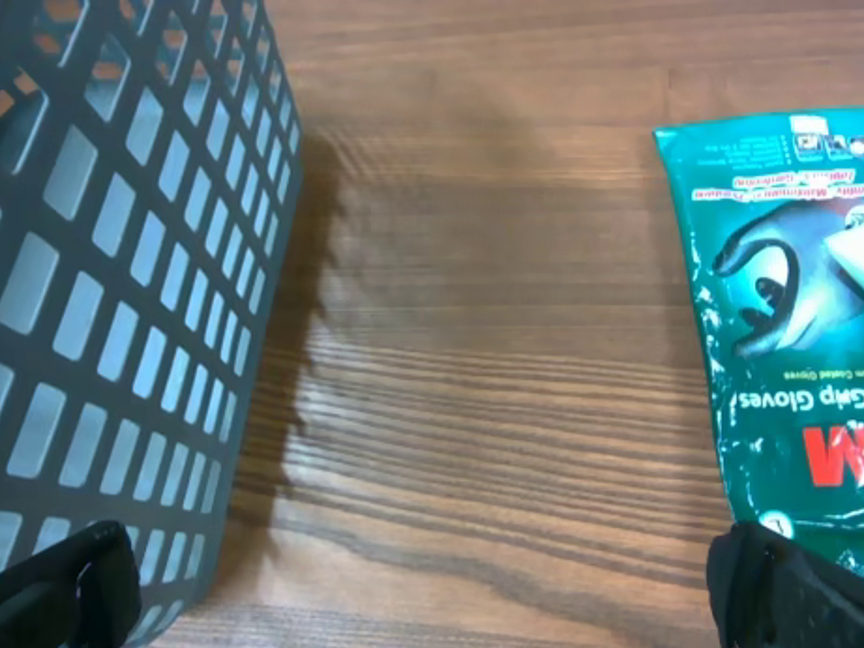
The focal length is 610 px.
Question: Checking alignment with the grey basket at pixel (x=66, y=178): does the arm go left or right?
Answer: left

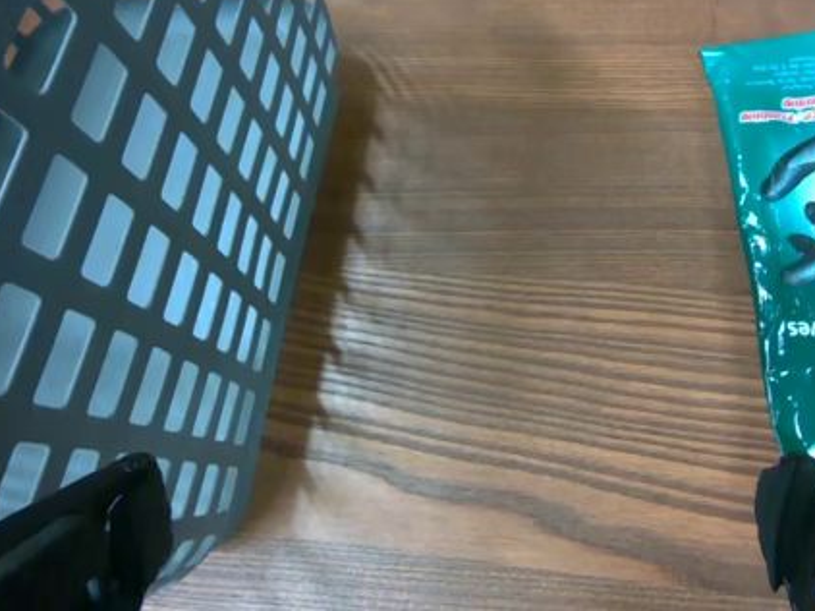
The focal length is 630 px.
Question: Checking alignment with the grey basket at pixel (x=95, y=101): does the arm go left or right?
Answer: left

